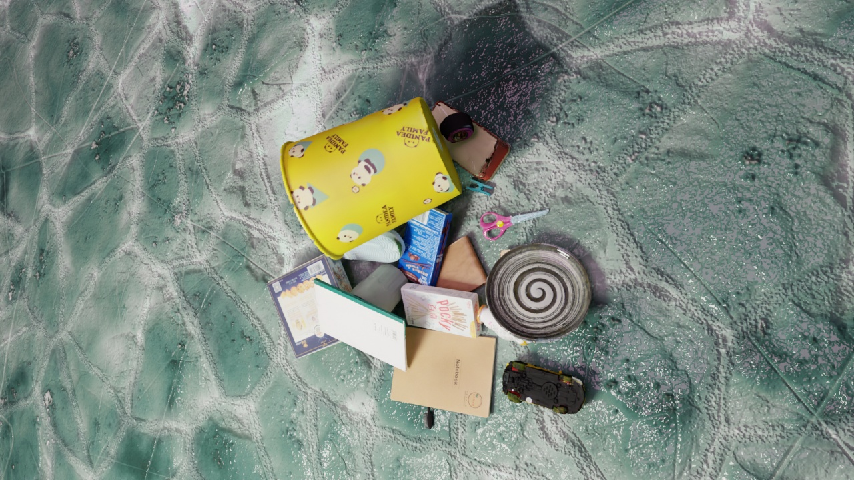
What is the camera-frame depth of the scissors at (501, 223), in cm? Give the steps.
Edge pixels: (488, 240), (548, 209)
True span across the line of sight ≈ 12.5 cm
Apparent span = √((548 - 488)² + (240 - 209)²) = 68 px
Focal length ≈ 610 px
Distance from the camera = focal length · true span / apparent span = 610 · 12.5 / 68 = 112.1 cm
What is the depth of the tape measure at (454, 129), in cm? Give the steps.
Edge pixels: (439, 127), (473, 127)
True span across the line of sight ≈ 6.3 cm
Apparent span = 473 - 439 = 34 px
Distance from the camera = focal length · true span / apparent span = 610 · 6.3 / 34 = 113.0 cm
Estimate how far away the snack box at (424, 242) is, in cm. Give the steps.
Edge pixels: (431, 208), (415, 283)
True span across the line of sight ≈ 14.8 cm
Apparent span = √((431 - 415)² + (283 - 208)²) = 77 px
Distance from the camera = focal length · true span / apparent span = 610 · 14.8 / 77 = 117.2 cm
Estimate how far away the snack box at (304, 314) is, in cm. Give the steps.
Edge pixels: (300, 264), (332, 345)
True span across the line of sight ≈ 18.5 cm
Apparent span = √((332 - 300)² + (345 - 264)²) = 87 px
Distance from the camera = focal length · true span / apparent span = 610 · 18.5 / 87 = 129.7 cm
